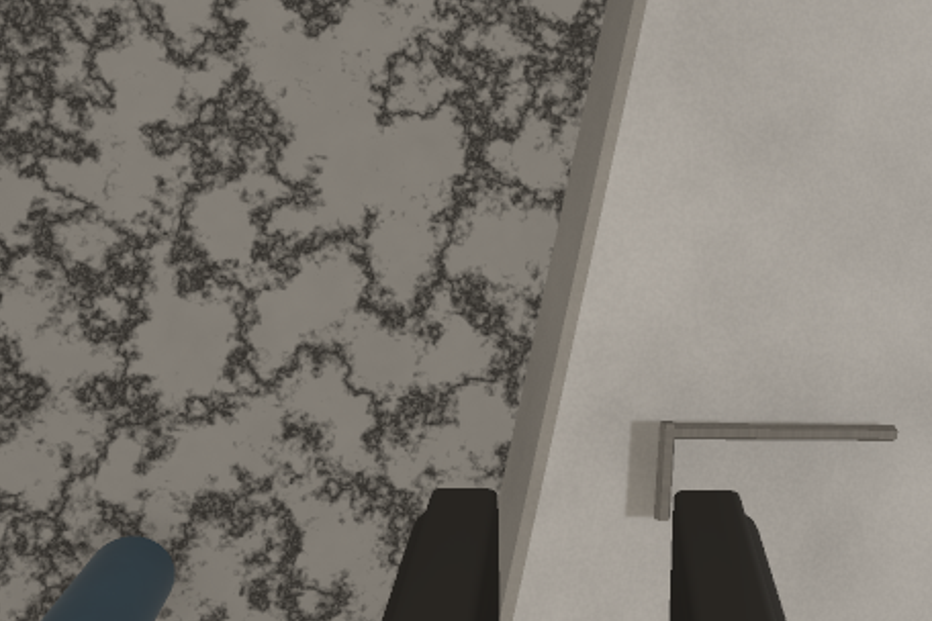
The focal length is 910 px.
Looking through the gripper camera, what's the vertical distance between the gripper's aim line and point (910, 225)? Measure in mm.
up 25
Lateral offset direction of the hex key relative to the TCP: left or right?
right
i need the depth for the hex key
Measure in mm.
169
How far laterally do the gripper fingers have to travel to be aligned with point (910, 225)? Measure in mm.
right 63
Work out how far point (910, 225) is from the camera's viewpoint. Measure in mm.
179
